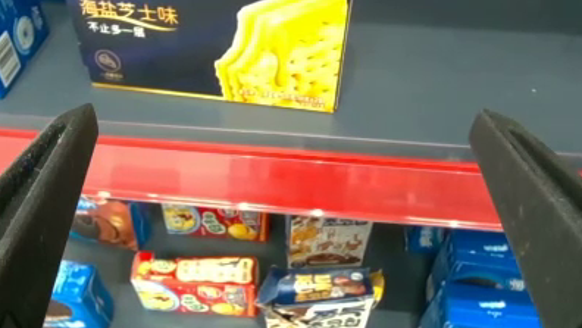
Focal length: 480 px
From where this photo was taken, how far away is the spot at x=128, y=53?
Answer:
Seen from the camera, the spot at x=128, y=53 lies at a depth of 10.2 inches.
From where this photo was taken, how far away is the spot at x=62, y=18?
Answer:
Seen from the camera, the spot at x=62, y=18 lies at a depth of 12.8 inches.
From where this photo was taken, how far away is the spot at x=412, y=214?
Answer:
Seen from the camera, the spot at x=412, y=214 lies at a depth of 10.7 inches.
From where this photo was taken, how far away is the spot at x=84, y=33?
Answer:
Seen from the camera, the spot at x=84, y=33 lies at a depth of 10.0 inches.
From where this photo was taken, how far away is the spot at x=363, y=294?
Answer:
Seen from the camera, the spot at x=363, y=294 lies at a depth of 17.8 inches.
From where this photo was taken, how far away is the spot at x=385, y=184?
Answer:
Seen from the camera, the spot at x=385, y=184 lies at a depth of 10.5 inches.
